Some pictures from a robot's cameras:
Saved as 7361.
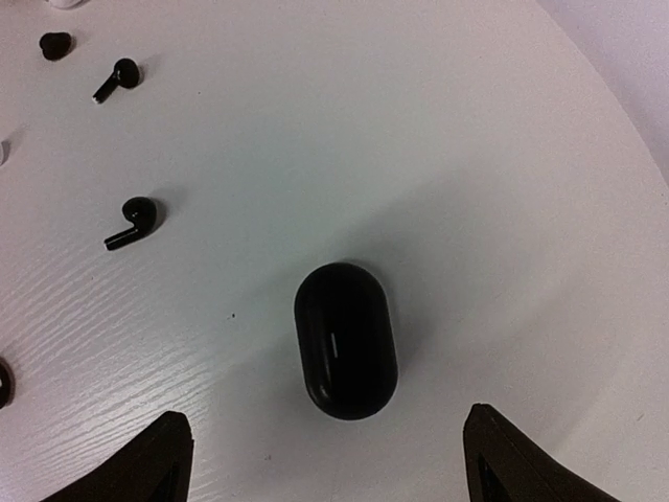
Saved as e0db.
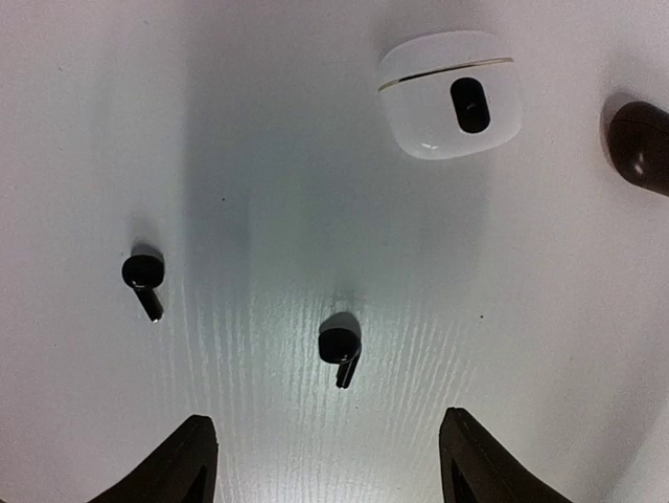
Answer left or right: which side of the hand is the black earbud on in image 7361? left
